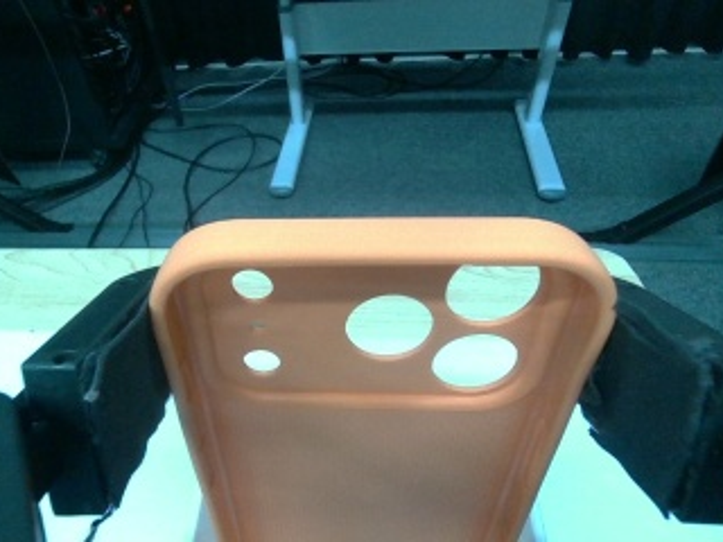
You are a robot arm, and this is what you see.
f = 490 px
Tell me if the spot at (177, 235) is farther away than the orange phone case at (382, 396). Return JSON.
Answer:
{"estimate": true}
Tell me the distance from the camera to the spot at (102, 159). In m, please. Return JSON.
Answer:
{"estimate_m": 1.48}
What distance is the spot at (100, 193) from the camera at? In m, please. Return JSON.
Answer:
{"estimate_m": 1.43}
